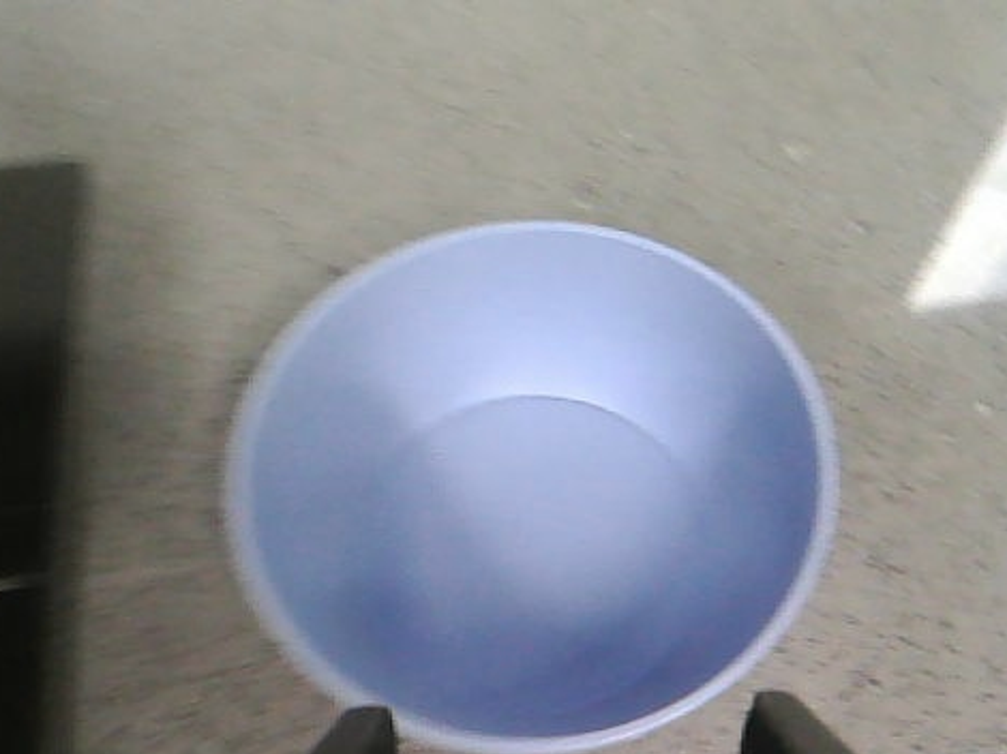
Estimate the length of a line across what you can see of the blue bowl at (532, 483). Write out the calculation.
Physical size ~ 14.8 cm
Edges: (228, 489), (836, 489)
Apparent size = 836 - 228 = 608 px
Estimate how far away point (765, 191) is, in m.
0.41
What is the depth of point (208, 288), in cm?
37.5
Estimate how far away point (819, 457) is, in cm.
26.2
